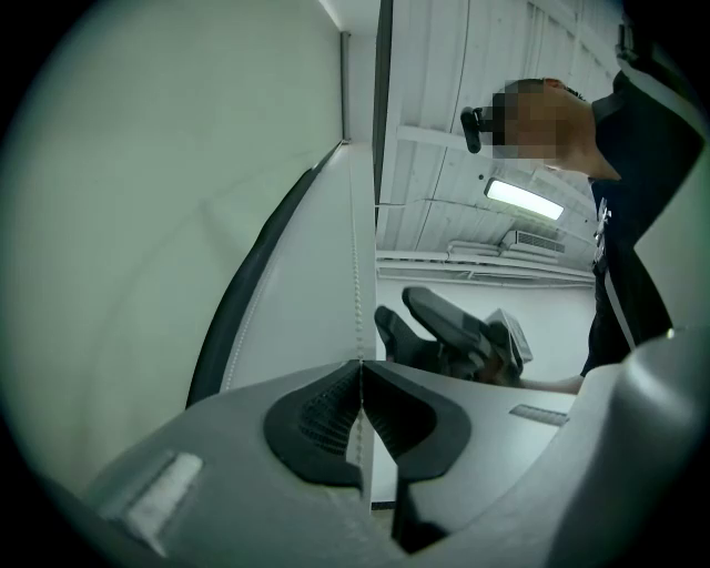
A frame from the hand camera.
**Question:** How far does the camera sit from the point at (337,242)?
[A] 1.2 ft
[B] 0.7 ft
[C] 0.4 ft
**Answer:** A

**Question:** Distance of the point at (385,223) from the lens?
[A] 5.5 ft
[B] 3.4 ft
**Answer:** A

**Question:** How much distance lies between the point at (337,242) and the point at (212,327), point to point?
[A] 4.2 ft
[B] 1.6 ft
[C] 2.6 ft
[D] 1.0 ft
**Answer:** D

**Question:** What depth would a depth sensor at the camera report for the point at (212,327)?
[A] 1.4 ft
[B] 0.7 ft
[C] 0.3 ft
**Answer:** B

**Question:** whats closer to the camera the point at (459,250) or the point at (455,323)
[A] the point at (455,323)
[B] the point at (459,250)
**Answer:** A

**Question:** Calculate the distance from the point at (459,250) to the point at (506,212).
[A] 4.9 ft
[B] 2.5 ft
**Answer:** B

